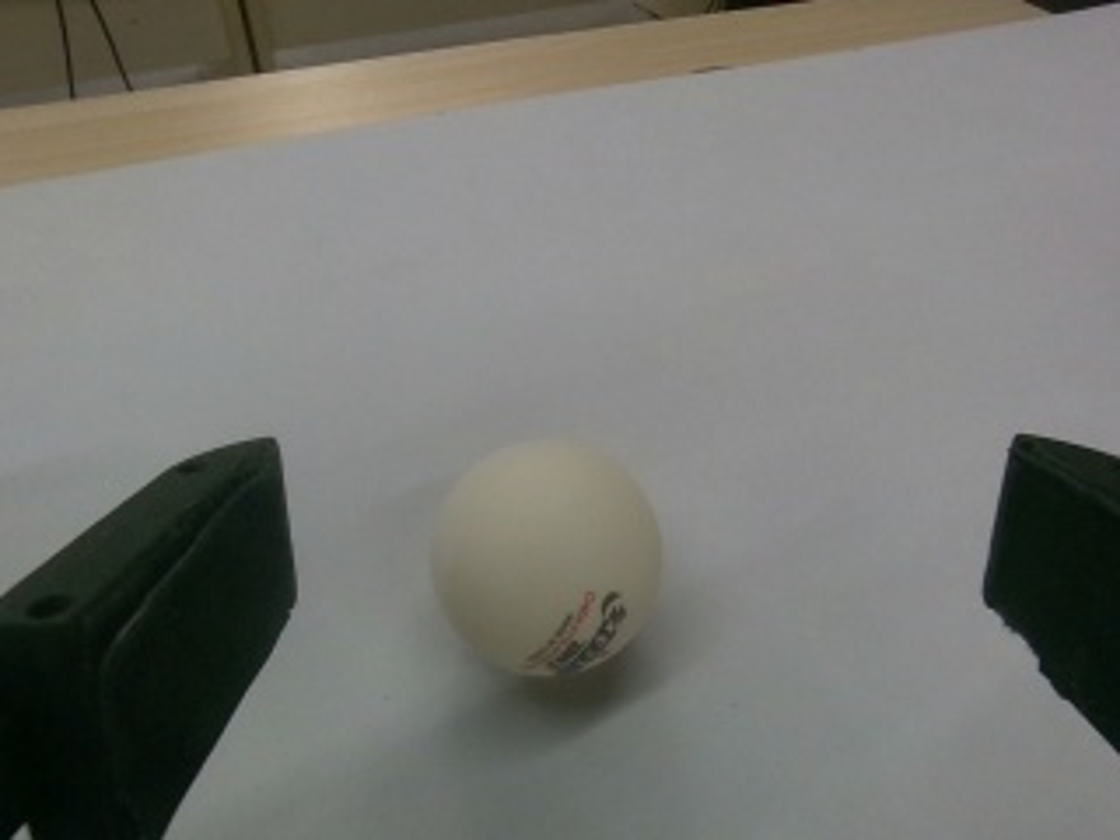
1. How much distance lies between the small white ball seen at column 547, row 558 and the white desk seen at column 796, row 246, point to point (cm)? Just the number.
15.8
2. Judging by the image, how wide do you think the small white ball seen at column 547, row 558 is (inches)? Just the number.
1.5
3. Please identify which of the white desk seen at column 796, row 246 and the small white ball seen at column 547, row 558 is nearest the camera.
small white ball
